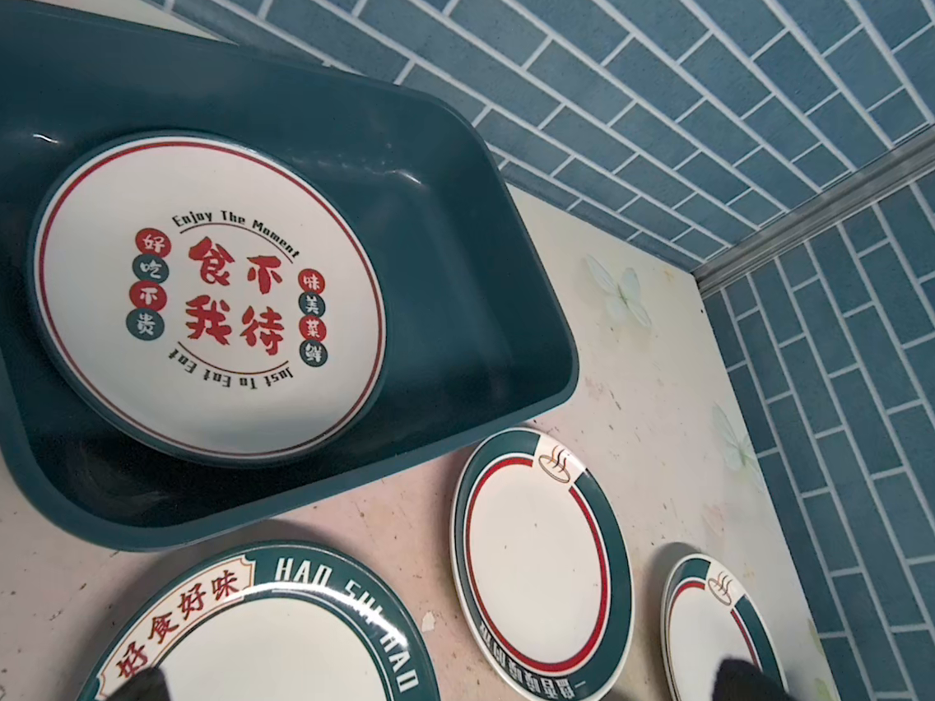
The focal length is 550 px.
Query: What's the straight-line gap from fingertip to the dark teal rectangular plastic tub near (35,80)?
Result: It's 0.33m.
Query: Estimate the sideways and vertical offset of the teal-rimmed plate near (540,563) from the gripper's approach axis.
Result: Move 0.08m to the right and 0.22m down.
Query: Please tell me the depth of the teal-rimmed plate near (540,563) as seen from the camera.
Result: Its depth is about 0.41m.
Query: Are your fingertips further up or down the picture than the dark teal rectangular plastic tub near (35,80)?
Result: In the picture, the fingertips appear further down.
